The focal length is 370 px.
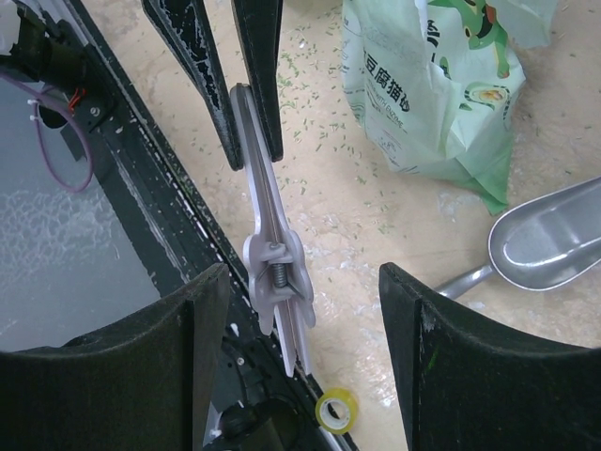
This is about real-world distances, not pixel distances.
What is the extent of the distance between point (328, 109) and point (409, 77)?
0.241m

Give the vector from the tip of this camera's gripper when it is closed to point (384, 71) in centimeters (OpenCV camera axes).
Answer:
(5.3, -12.1, 9.3)

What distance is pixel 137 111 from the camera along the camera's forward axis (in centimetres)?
55.8

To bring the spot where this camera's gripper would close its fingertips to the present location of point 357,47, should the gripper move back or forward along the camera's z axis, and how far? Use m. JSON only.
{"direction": "forward", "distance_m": 0.182}

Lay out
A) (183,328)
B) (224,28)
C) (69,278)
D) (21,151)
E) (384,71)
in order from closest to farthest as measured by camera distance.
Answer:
(183,328), (384,71), (224,28), (69,278), (21,151)

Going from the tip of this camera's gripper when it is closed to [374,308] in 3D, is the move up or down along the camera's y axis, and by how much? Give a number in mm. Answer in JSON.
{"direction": "down", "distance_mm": 75}

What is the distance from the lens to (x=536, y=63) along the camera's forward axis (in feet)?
1.246

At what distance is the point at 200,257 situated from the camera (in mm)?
508

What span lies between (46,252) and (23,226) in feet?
0.235

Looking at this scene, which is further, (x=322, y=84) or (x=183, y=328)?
(x=322, y=84)

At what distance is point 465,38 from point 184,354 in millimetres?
312

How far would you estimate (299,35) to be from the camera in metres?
0.472

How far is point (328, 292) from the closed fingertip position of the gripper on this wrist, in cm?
30.6

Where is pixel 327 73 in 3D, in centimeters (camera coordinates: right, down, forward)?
(2.5, -19.5, 45.8)

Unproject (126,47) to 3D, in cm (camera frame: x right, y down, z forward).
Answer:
(-28.3, -28.7, 57.2)

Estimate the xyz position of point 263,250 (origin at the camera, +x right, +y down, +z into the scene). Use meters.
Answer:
(-0.018, 0.008, 0.150)

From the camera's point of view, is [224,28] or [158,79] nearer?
[224,28]

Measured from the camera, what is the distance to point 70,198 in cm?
59.0

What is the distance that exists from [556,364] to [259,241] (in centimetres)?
11.5

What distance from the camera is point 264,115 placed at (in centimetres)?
13.1

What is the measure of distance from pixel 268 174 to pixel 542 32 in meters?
0.324

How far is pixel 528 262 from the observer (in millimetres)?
371

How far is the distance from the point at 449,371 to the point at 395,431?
0.401 meters

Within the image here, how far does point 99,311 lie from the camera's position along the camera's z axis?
0.563 m

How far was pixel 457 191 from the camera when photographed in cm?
40.3

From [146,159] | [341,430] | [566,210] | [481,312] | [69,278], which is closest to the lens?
[566,210]

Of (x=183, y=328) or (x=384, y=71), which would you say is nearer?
(x=183, y=328)
